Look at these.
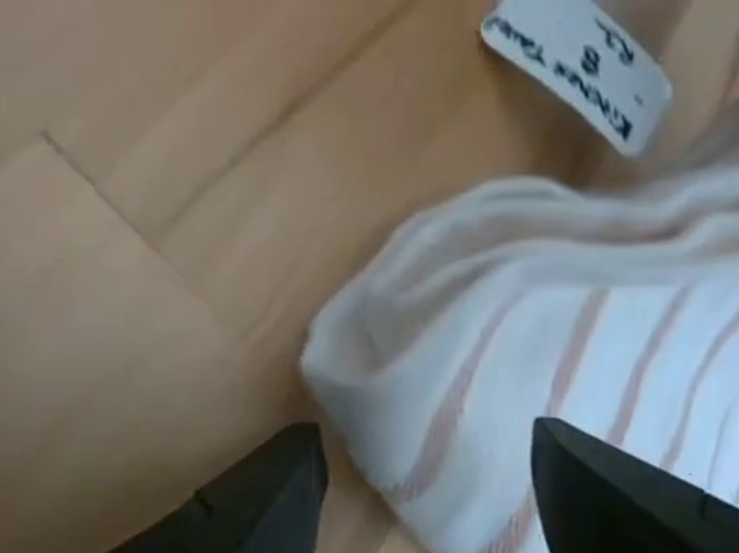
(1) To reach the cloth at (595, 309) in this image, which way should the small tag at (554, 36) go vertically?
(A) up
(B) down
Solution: B
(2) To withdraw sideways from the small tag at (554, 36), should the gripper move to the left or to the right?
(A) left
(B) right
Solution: A
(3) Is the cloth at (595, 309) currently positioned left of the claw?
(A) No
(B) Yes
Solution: A
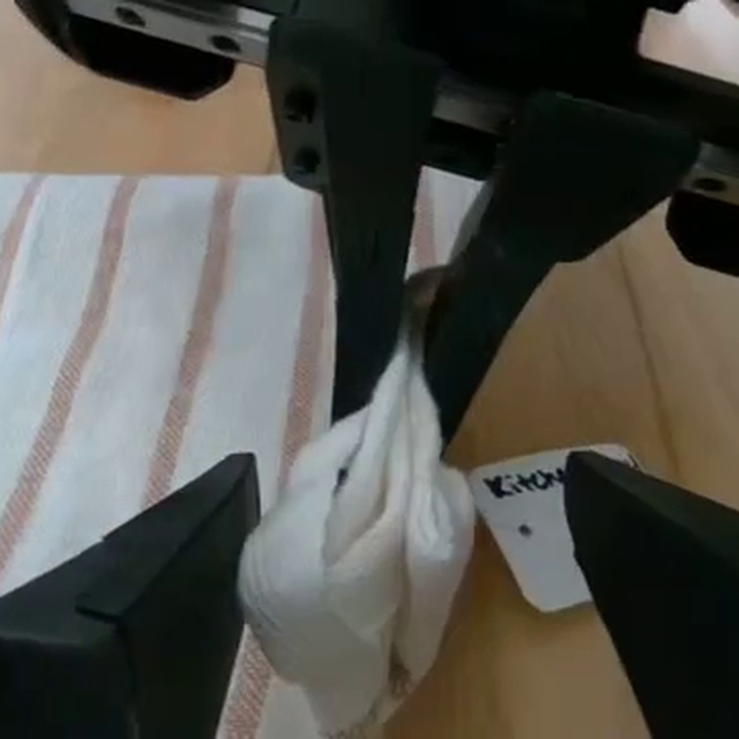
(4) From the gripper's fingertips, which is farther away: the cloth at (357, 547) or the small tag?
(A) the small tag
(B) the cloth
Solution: A
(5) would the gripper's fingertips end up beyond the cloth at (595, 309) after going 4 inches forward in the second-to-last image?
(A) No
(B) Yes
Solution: B
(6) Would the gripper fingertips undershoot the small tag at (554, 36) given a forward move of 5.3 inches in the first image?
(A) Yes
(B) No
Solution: B
